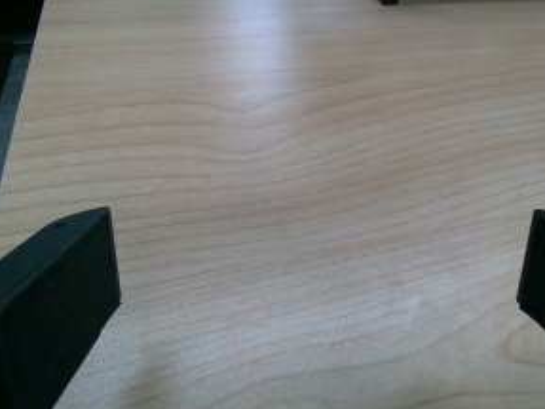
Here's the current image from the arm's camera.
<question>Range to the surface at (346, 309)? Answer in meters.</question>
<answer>0.122 meters</answer>
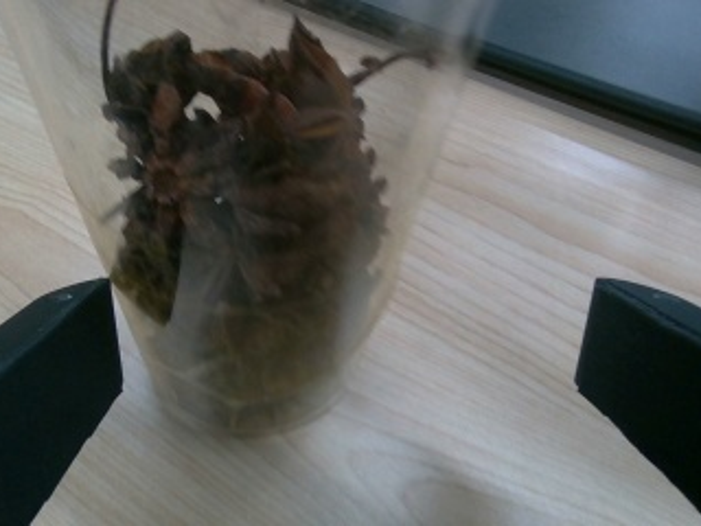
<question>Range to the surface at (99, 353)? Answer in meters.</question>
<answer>0.076 meters</answer>
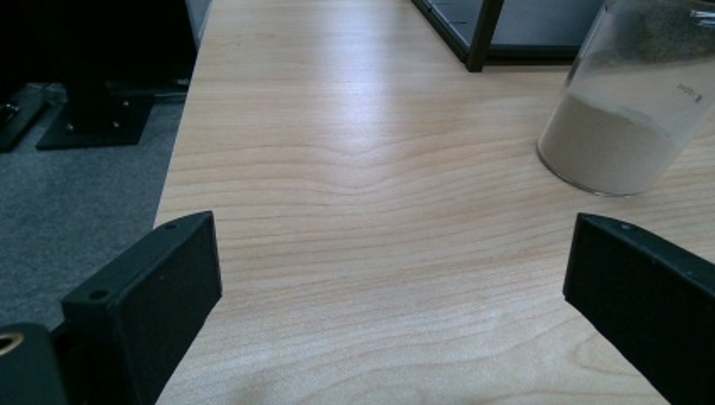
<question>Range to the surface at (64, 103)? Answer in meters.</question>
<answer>1.223 meters</answer>
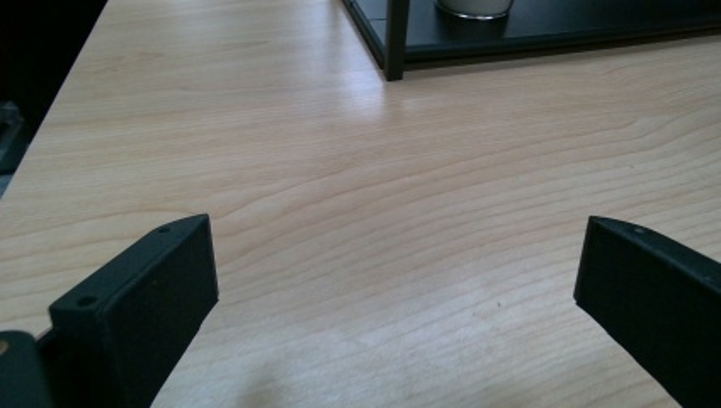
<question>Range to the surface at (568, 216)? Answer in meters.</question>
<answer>0.152 meters</answer>
